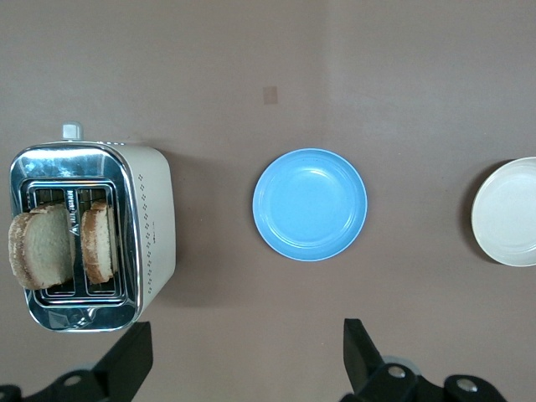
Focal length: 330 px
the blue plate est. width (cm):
19.9
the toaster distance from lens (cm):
39.2
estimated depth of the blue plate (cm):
57.7
